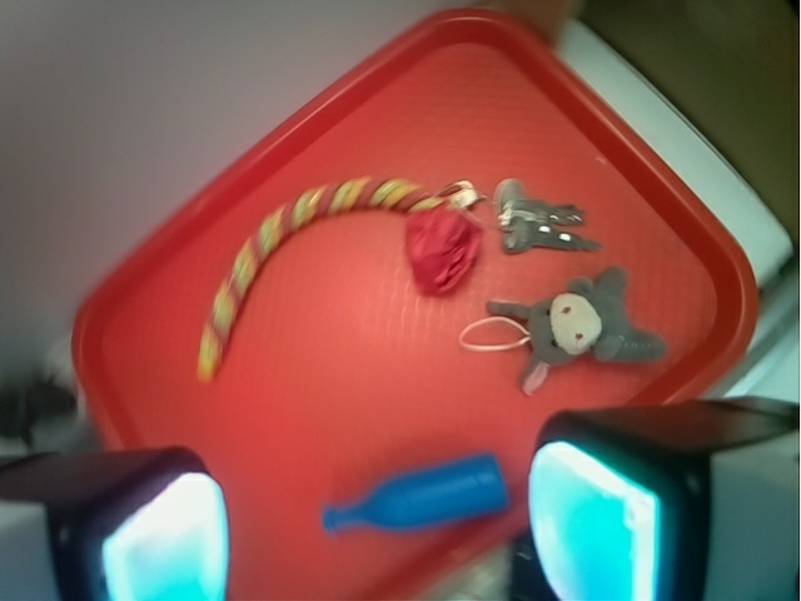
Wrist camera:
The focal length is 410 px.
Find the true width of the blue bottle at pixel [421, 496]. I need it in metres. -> 0.032 metres.
